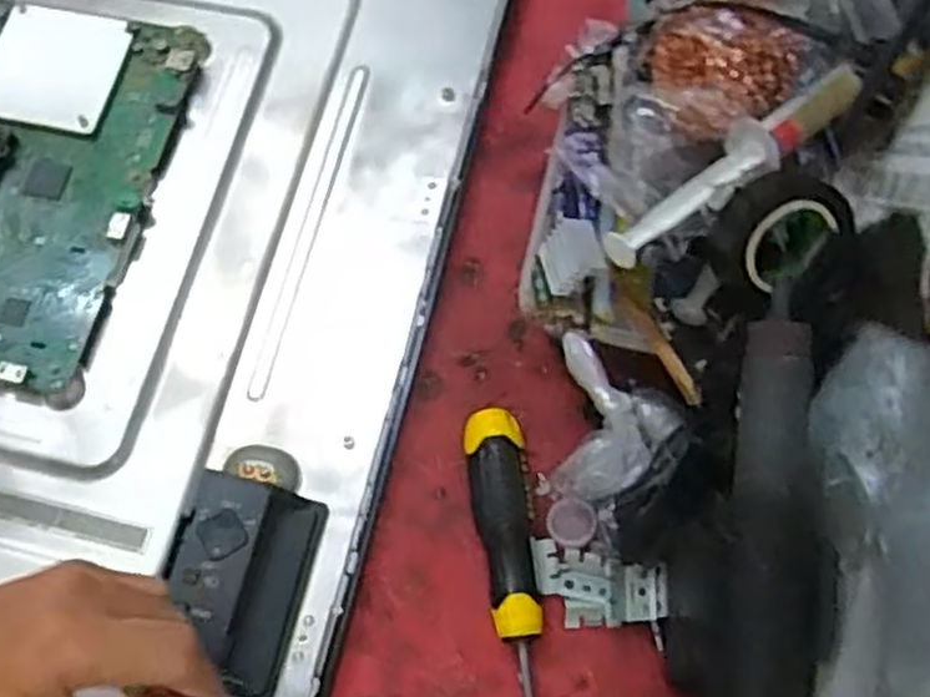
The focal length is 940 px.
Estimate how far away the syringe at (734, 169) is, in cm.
39.1
